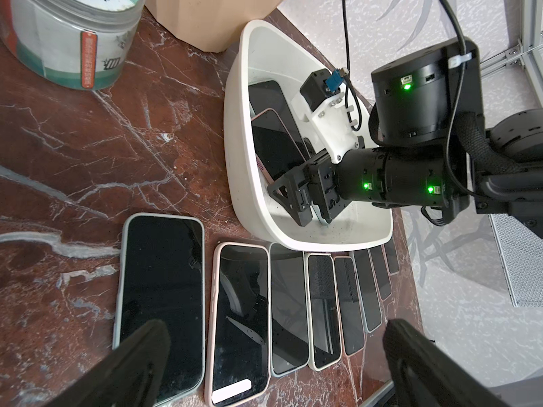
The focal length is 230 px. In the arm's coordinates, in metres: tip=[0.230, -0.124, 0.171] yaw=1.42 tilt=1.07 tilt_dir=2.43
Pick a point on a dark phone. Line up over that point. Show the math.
Dark phone: at (268, 95)
Spot straight below the gripper: (151, 313)
Offset right in the picture ≈ 0.109 m
Offset up in the picture ≈ 0.282 m
Picture right, in the arm's axes = (cos(yaw), sin(yaw)) = (cos(1.42), sin(1.42)) = (0.150, 0.989)
Picture up, in the arm's axes = (-sin(yaw), cos(yaw)) = (-0.989, 0.150)
Move = offset right × picture right + offset up × picture up = 0.109 × (0.150, 0.989) + 0.282 × (-0.989, 0.150) = (-0.263, 0.150) m
Target = tip + move = (0.230, -0.124) + (-0.263, 0.150) = (-0.033, 0.026) m
Length of the move = √((-0.263)² + 0.150²) = 0.303 m
Lined up to begin with (within 0.02 m)? 0.303 ≥ 0.02, so no
